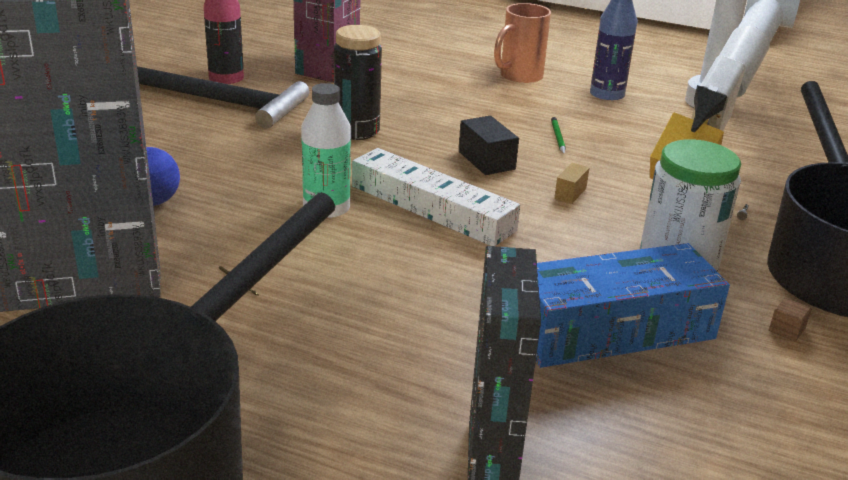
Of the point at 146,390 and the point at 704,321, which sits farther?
the point at 704,321

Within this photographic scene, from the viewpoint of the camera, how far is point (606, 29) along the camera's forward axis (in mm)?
1379

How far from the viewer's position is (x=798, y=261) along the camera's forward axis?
98.8 cm

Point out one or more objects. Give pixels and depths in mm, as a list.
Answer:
- hammer (230, 94): 1336 mm
- box (436, 196): 1081 mm

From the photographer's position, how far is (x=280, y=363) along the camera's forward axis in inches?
34.33

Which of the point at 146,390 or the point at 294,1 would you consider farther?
the point at 294,1

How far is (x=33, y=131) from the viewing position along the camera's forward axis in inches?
32.78

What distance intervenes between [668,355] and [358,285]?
1.031 ft

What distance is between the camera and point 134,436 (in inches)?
30.65

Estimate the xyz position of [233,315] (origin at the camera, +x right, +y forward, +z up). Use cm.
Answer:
(-18.5, 93.0, -7.3)

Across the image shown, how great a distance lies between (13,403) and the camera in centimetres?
74.3

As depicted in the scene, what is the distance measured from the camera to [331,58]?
1415 millimetres

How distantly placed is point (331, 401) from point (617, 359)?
0.891 feet

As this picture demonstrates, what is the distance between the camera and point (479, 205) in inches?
41.93

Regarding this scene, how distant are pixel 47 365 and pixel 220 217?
358 mm

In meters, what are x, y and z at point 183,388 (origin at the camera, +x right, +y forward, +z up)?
(-0.198, 0.790, -0.122)

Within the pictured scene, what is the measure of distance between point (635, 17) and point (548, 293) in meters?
0.652

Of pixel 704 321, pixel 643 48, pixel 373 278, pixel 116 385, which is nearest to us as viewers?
pixel 116 385
